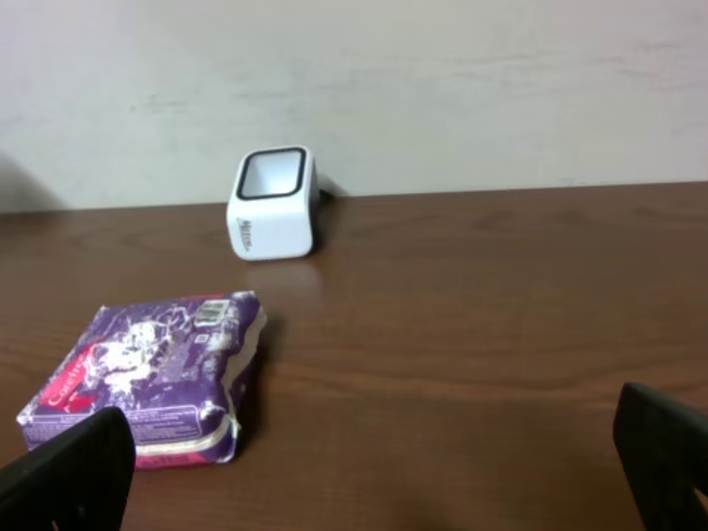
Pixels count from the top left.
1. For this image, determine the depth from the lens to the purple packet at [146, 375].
About 29.0 cm.
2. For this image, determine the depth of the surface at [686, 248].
About 42.6 cm.
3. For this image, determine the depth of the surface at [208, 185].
About 67.5 cm.
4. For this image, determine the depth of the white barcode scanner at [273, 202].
About 48.9 cm.
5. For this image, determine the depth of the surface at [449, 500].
About 25.8 cm.
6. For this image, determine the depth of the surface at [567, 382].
About 31.6 cm.
